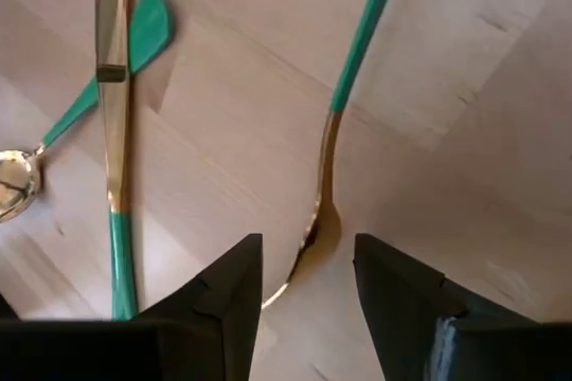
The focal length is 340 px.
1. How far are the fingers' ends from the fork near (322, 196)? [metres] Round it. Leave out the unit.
0.02
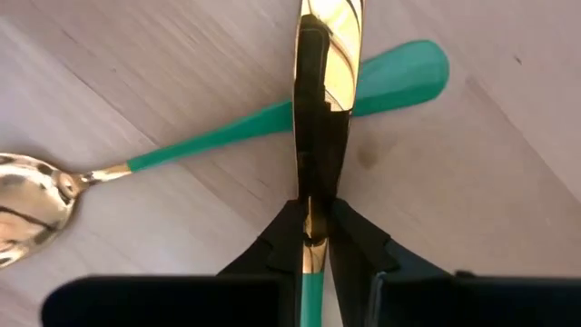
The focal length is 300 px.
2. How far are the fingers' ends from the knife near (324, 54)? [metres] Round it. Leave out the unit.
0.05
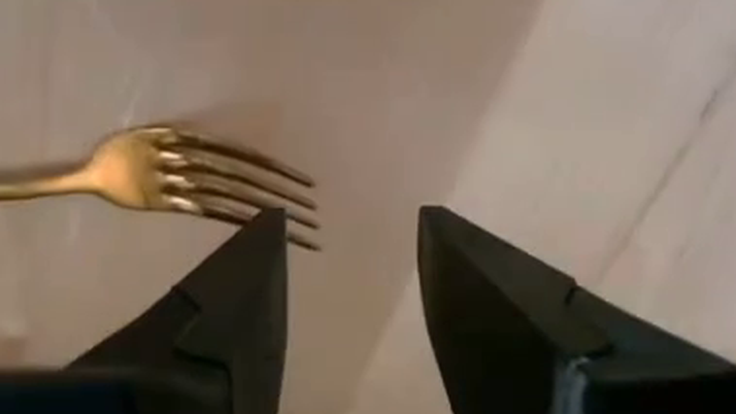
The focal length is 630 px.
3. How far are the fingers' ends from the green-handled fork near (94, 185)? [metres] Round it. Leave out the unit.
0.07
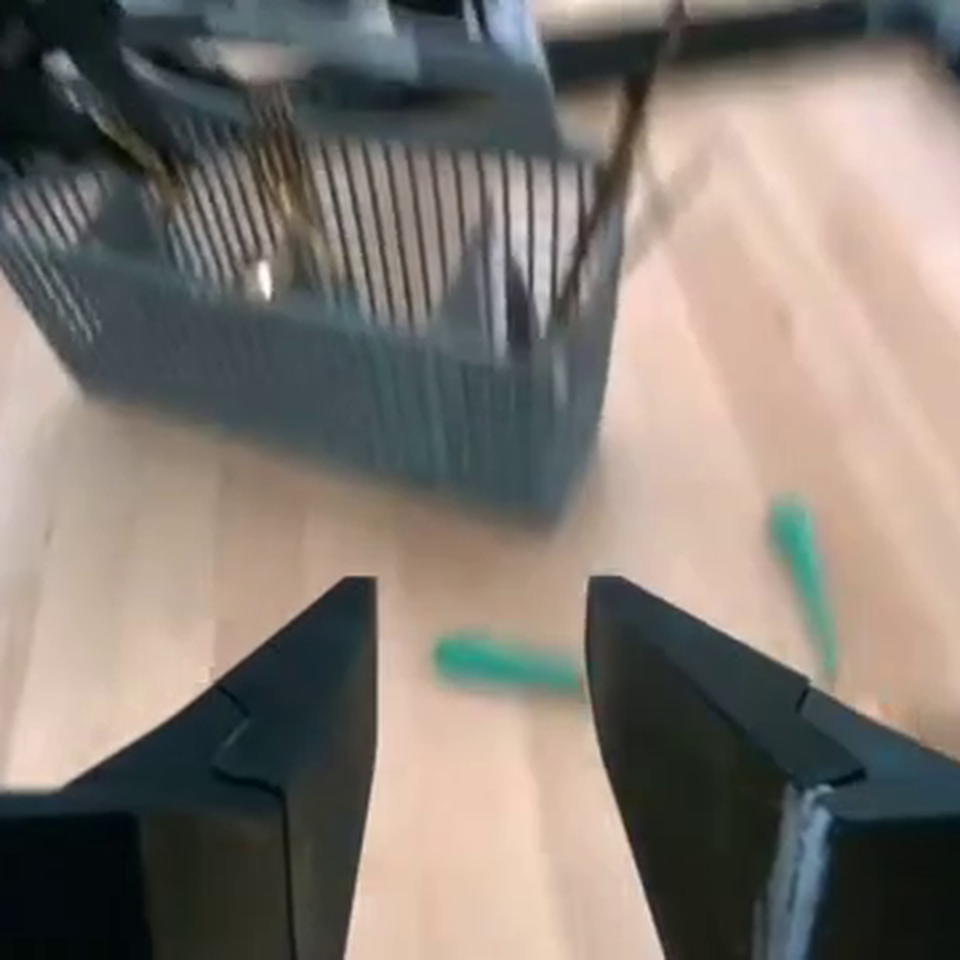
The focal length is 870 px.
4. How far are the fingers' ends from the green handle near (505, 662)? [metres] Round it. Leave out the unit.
0.29
